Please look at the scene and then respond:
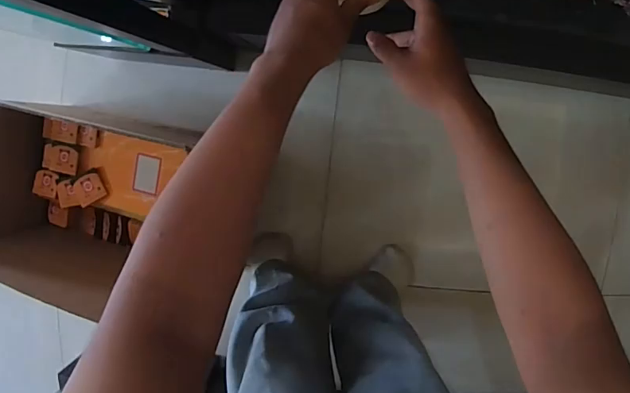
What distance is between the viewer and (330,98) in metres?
1.163

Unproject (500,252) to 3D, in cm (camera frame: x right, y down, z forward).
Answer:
(15.1, 4.9, 38.0)

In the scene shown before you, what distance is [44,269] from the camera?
863mm

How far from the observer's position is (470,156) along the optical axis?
406 mm

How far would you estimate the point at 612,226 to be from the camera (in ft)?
3.759

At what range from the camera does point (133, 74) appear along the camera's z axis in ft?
4.118

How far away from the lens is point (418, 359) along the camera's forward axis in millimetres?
836

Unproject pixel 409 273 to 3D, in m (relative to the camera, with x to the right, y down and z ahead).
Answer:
(0.234, 0.198, 1.204)

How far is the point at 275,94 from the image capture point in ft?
1.334

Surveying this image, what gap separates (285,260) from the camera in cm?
118.2

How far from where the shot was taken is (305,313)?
105.2 cm

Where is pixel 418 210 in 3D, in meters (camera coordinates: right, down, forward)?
(0.255, 0.038, 1.190)
